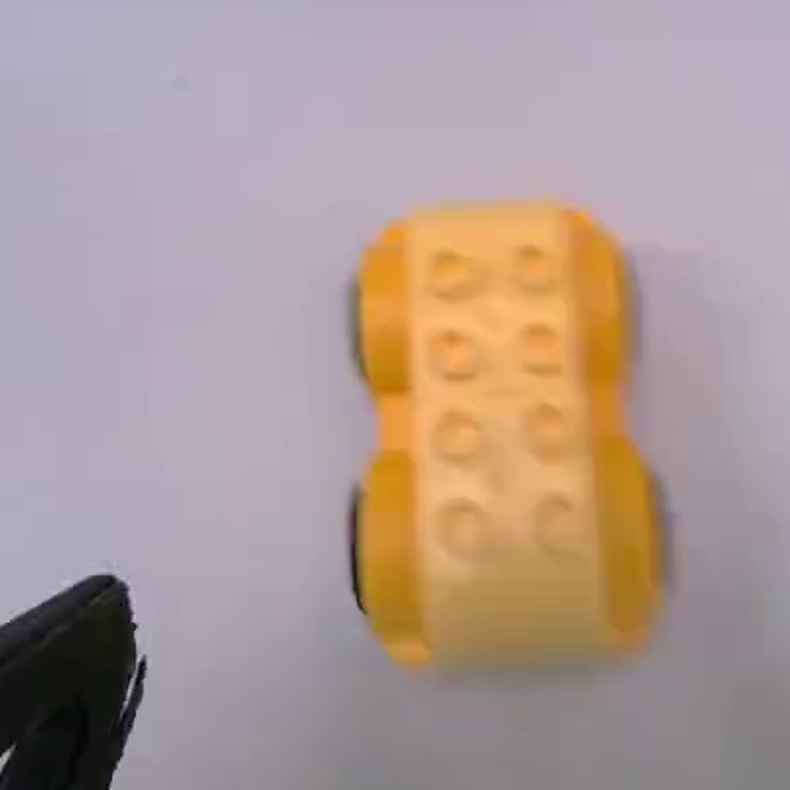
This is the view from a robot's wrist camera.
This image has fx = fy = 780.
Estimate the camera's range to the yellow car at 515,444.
14.1 cm

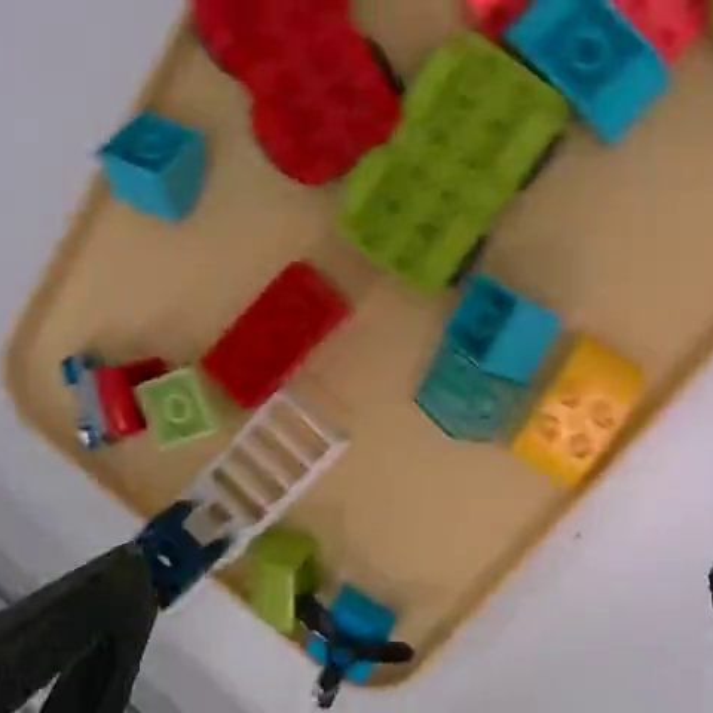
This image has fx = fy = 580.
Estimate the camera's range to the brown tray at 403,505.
28.5 cm

